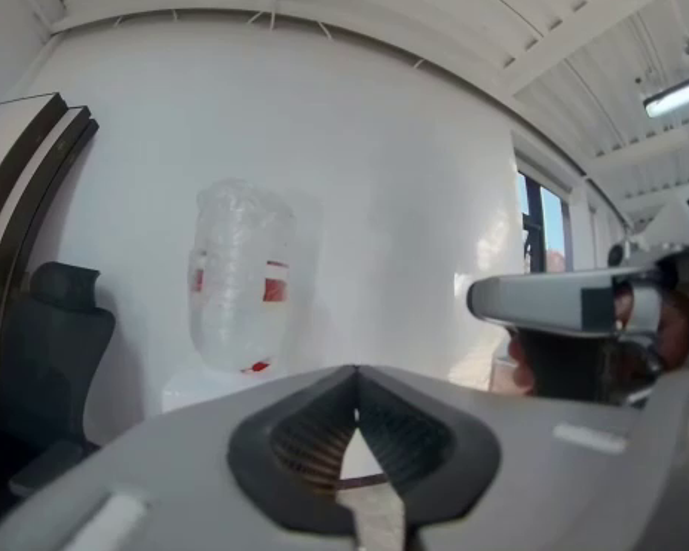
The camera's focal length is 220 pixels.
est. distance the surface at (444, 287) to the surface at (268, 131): 1188 millimetres
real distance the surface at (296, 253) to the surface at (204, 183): 513 millimetres
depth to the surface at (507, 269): 1295 millimetres
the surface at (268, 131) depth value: 912 millimetres
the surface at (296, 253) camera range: 916 millimetres
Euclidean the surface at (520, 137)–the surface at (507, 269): 1291 millimetres
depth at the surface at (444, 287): 1126 millimetres
